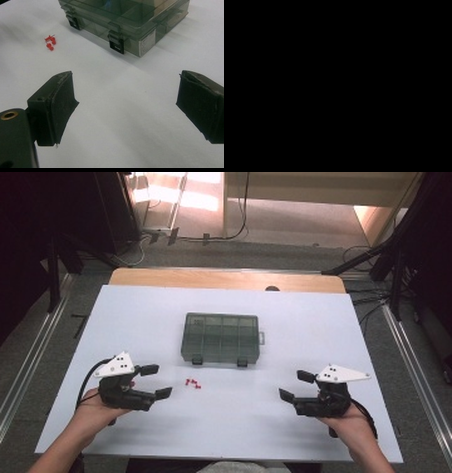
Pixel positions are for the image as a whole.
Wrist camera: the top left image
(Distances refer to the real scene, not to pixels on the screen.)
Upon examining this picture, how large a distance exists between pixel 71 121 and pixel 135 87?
87mm

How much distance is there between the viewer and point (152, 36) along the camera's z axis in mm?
210

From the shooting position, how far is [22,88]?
23.1 cm

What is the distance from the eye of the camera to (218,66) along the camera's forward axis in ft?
0.608

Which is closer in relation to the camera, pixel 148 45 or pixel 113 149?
pixel 113 149

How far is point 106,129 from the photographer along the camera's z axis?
0.542 feet

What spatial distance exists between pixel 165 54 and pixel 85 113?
13.6cm

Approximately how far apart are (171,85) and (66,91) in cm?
13.5

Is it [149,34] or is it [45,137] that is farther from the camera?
[149,34]

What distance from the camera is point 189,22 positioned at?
0.250 metres

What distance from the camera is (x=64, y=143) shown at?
0.544 feet

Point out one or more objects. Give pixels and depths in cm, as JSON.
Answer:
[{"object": "box", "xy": [124, 17], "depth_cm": 20.2}, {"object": "pins", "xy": [50, 41], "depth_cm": 29.1}]

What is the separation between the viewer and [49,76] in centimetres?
23.4

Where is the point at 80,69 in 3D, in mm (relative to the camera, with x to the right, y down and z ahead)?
(-48, -21, 229)

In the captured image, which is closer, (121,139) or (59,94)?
(59,94)

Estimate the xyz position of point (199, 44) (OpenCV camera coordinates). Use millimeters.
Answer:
(125, -57, 215)

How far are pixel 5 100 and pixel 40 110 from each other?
19.5 cm

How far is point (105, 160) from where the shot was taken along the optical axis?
0.146m
